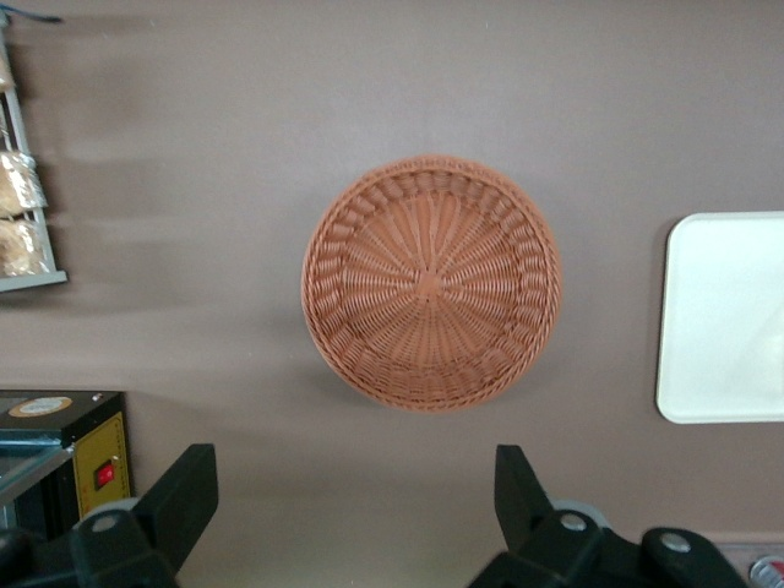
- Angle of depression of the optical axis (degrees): 82 degrees
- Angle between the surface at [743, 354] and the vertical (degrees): 90 degrees
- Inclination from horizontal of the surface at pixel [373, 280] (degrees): 2 degrees
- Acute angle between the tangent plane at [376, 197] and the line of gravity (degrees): 40 degrees
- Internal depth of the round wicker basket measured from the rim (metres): 0.046 meters
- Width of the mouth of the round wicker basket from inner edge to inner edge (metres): 0.276 meters
